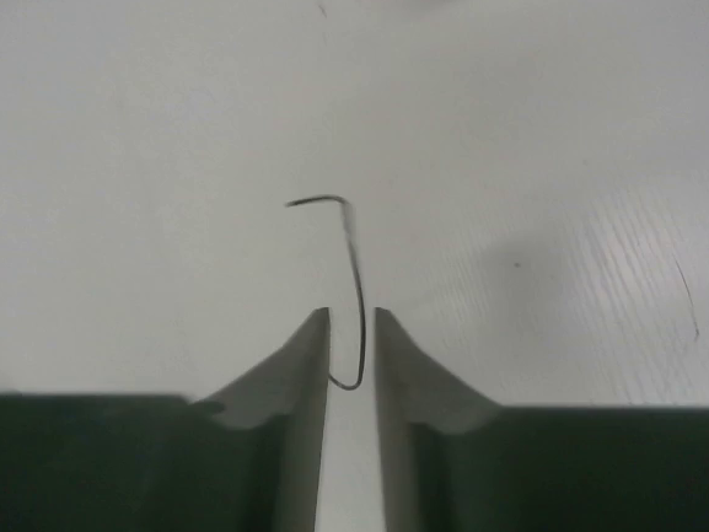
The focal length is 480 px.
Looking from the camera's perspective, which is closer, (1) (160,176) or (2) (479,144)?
(2) (479,144)

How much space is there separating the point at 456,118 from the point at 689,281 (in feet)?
0.621

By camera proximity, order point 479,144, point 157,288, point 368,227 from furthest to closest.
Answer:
point 157,288, point 368,227, point 479,144

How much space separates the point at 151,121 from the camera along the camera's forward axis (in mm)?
464

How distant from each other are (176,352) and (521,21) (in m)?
0.397

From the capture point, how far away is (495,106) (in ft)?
1.130

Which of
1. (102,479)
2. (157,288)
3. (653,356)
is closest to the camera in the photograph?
(102,479)

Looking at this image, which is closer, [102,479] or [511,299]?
[102,479]

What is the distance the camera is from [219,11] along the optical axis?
17.17 inches

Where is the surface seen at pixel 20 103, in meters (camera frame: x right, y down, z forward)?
(-0.379, -0.184, 0.538)

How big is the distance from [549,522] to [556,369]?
0.329 m

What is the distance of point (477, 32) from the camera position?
1.147 feet

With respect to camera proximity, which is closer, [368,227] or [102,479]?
[102,479]

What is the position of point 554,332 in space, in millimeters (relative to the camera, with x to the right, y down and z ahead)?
(138, 45, 328)

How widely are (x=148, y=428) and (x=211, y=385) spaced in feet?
1.397

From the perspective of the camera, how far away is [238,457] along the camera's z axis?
4.5 cm

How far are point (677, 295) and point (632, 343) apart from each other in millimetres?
41

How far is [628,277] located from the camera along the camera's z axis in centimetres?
31.2

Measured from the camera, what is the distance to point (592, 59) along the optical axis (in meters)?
0.321

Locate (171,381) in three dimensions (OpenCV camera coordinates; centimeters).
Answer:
(-17.1, 10.7, 44.9)

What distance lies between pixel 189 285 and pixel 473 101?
0.292 meters

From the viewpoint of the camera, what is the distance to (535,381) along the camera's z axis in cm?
33.2

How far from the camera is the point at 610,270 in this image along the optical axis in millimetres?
316
